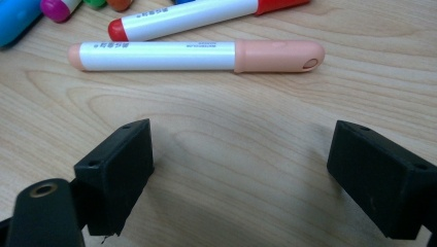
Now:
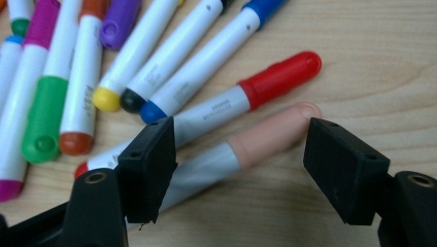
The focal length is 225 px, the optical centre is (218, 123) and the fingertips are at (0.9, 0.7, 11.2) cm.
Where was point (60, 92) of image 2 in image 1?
out of view
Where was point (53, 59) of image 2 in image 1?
out of view
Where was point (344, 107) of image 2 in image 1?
[336, 37]
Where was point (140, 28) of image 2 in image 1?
out of view
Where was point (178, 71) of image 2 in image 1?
out of view
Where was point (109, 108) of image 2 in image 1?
out of view
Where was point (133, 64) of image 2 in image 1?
out of view
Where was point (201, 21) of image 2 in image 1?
out of view
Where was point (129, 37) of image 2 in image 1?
out of view
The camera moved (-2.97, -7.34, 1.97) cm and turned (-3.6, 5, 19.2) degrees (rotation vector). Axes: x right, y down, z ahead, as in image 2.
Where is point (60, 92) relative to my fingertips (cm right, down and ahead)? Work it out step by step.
Same point in image 1: out of view, so can't triangulate
Depth by eye ≈ 12.2 cm
Right of the camera = (x - centre x) · depth / focal length = (60 - 218) · 12.2 / 225 = -8.6 cm
Down from the camera = (y - centre y) · depth / focal length = (92 - 123) · 12.2 / 225 = -1.7 cm
From the fingertips = (right, down, depth) - fingertips = (-8.6, -1.7, 12.2) - (0.9, 0.7, 11.2) = (-9.5, -2.4, 1.0) cm
Would the fingertips close on that exact spot? no
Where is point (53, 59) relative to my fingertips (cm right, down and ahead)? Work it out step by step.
Same point in image 1: out of view, so can't triangulate
Depth by eye ≈ 13.0 cm
Right of the camera ≈ -9.7 cm
Down from the camera ≈ -3.8 cm
From the fingertips = (right, down, depth) - fingertips = (-9.7, -3.8, 13.0) - (0.9, 0.7, 11.2) = (-10.6, -4.5, 1.8) cm
Would the fingertips close on that exact spot? no
